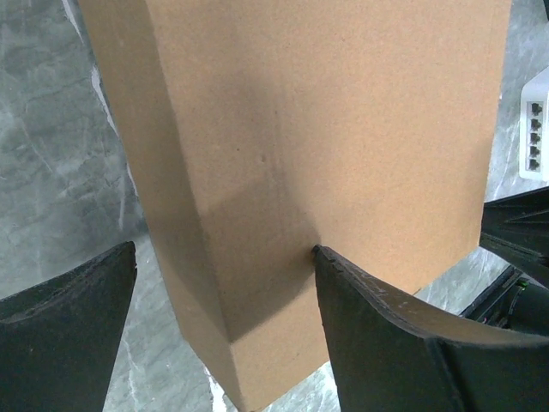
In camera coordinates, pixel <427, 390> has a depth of 0.064 m.
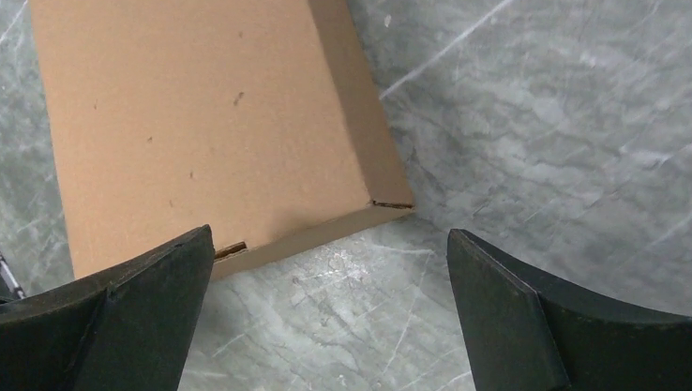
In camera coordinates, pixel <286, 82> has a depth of 0.169 m.
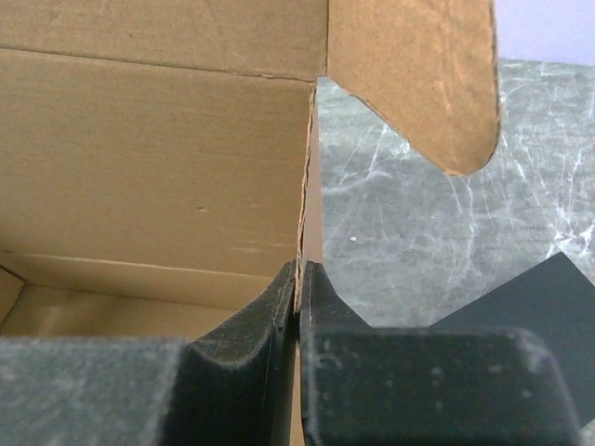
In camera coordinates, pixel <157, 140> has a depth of 0.168 m.
